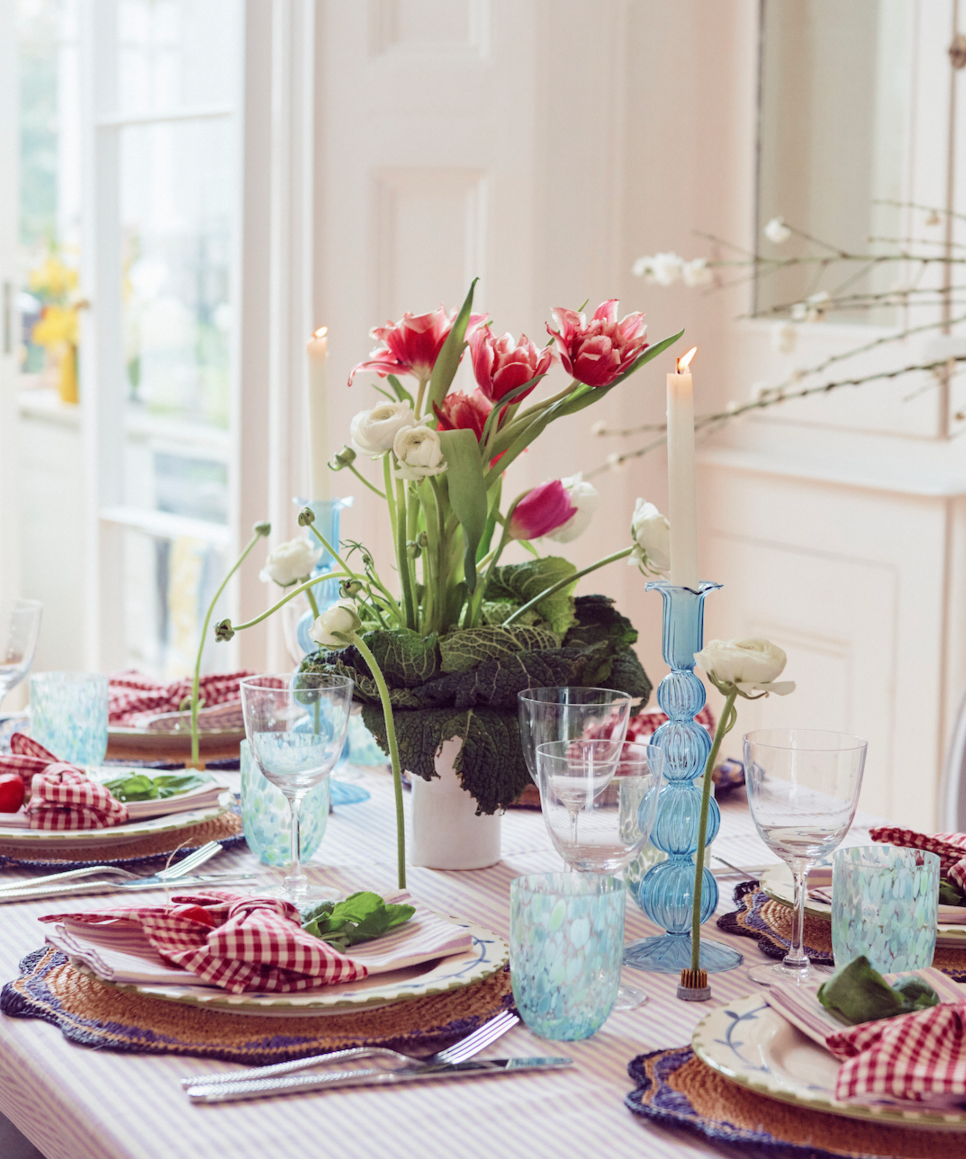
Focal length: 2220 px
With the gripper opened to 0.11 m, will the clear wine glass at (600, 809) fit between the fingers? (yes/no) yes
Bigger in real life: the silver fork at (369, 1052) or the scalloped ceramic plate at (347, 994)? the scalloped ceramic plate
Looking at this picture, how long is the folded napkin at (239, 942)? 0.26 m
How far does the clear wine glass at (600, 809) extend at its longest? 0.17 m
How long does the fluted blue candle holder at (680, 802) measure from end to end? 0.26 m
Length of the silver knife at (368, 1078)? 0.22 m
